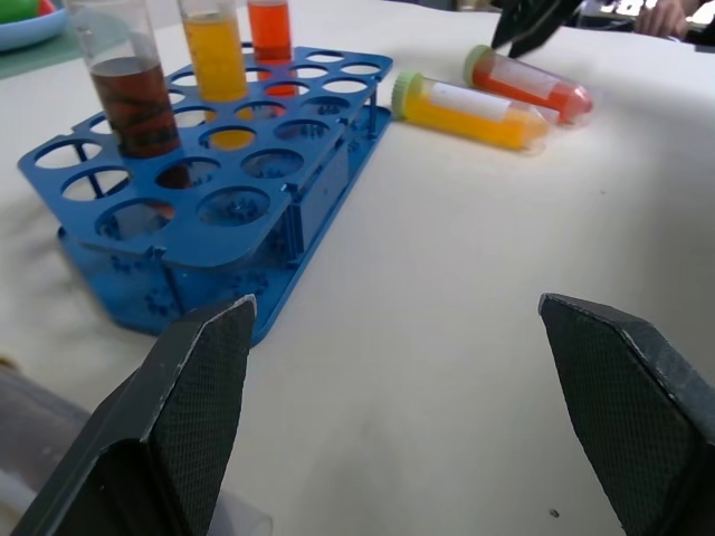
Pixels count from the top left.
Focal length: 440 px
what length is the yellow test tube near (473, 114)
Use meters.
About 0.112 m.

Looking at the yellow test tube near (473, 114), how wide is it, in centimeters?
About 3.1 cm.

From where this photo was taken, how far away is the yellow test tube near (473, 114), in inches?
About 12.1 in.

